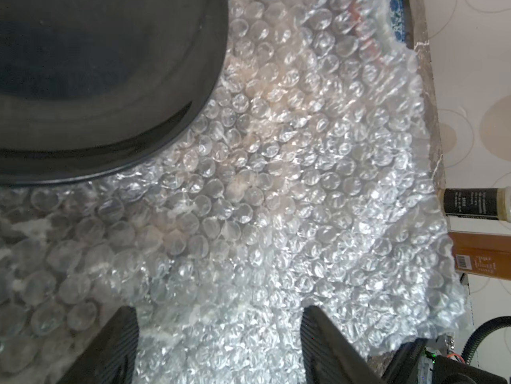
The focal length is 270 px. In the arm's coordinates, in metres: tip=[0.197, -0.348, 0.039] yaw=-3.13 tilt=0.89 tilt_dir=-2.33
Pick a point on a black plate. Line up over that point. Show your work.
Black plate: pixel (2, 85)
Where the gripper would land: (174, 300)
Gap right in the image ~ -0.064 m
Gap up in the image ~ 0.074 m
Image right, in the arm's axes = (cos(yaw), sin(yaw)) = (cos(-3.13), sin(-3.13)) = (-1.000, -0.012)
Image up, in the arm's axes = (-sin(yaw), cos(yaw)) = (0.012, -1.000)
Move = gap right * image right + gap up * image up = -0.064 * (-1.000, -0.012) + 0.074 * (0.012, -1.000) = (0.065, -0.073) m
New position = tip + move = (0.197, -0.348) + (0.065, -0.073) = (0.262, -0.421) m
Length of the move = sqrt(0.065**2 + (-0.073)**2) = 0.098 m
Already lined up (within 0.02 m)? 0.098 >= 0.02, so no
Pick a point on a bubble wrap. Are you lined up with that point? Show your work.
Bubble wrap: pixel (282, 212)
Where the gripper would land: (174, 300)
Gap right in the image ~ 0.072 m
Gap up in the image ~ 0.034 m
Image right, in the arm's axes = (cos(yaw), sin(yaw)) = (cos(-3.13), sin(-3.13)) = (-1.000, -0.012)
Image up, in the arm's axes = (-sin(yaw), cos(yaw)) = (0.012, -1.000)
Move = gap right * image right + gap up * image up = 0.072 * (-1.000, -0.012) + 0.034 * (0.012, -1.000) = (-0.072, -0.035) m
New position = tip + move = (0.197, -0.348) + (-0.072, -0.035) = (0.125, -0.383) m
Length of the move = sqrt((-0.072)**2 + (-0.035)**2) = 0.080 m
Lined up (within 0.02 m)? 0.080 >= 0.02, so no
